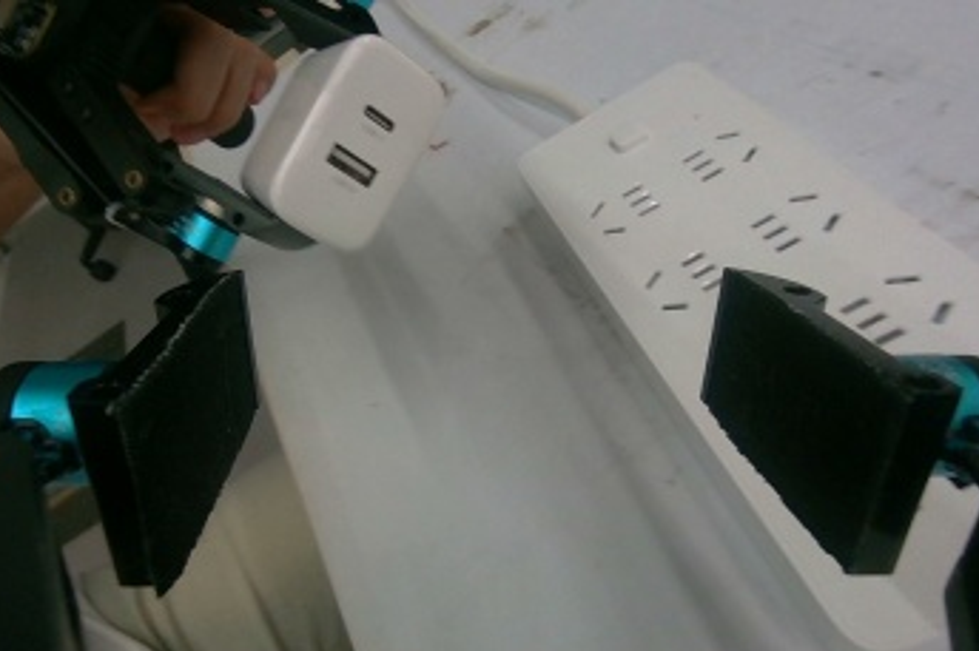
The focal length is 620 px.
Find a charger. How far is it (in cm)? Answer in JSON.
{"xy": [342, 137], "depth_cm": 14.2}
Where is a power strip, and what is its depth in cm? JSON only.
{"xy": [678, 183], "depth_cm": 22.7}
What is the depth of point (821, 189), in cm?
20.0
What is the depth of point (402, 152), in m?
0.148
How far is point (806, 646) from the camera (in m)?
0.162
